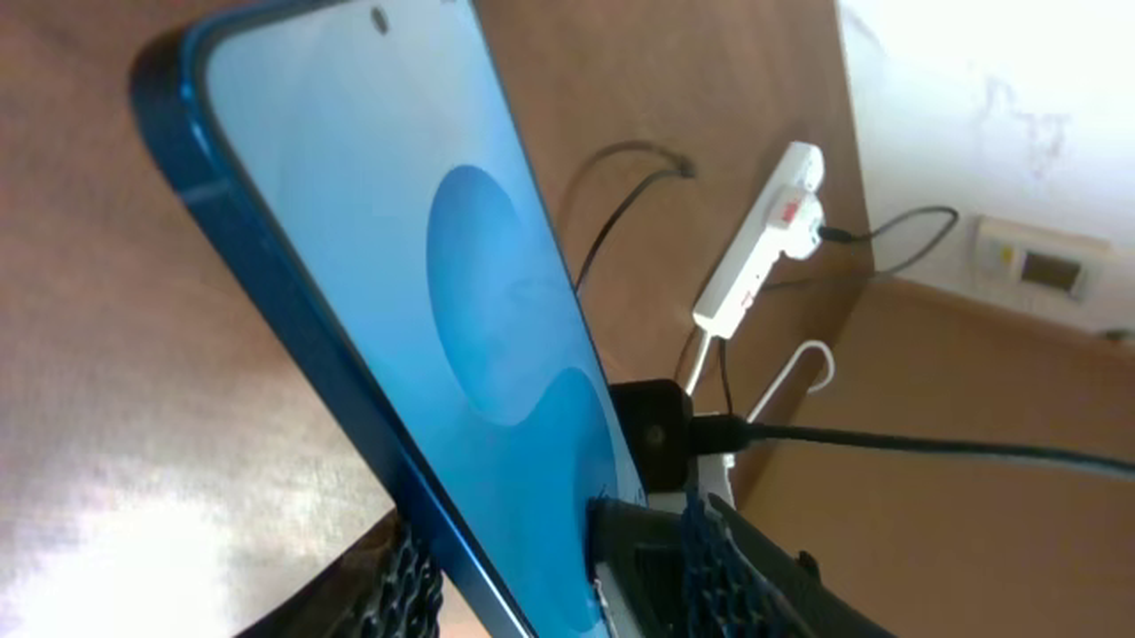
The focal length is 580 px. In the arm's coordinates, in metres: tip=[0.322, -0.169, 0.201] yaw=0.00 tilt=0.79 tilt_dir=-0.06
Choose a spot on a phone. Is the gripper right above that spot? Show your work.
Phone: at (321, 107)
Going straight down, the gripper lands at: (528, 496)
Gap right in the picture ≈ -0.019 m
Gap up in the picture ≈ 0.065 m
Picture right, in the arm's axes = (cos(yaw), sin(yaw)) = (cos(0.00), sin(0.00)) = (1.000, 0.000)
Picture up, in the arm's axes = (-sin(yaw), cos(yaw)) = (0.000, 1.000)
Move = gap right × picture right + gap up × picture up = -0.019 × (1.000, 0.000) + 0.065 × (0.000, 1.000) = (-0.019, 0.065) m
Goal = tip + move = (0.322, -0.169) + (-0.019, 0.065) = (0.303, -0.104) m
Length of the move = √((-0.019)² + 0.065²) = 0.068 m
Lined up (within 0.02 m)? 0.068 ≥ 0.02, so no
